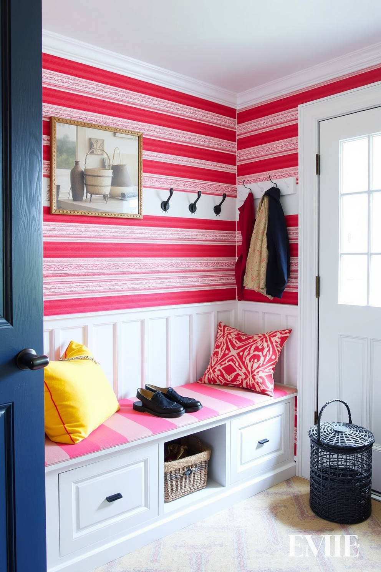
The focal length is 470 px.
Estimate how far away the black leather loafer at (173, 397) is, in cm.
252.5
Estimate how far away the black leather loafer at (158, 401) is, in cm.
241.8
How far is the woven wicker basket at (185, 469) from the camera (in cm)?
241.4
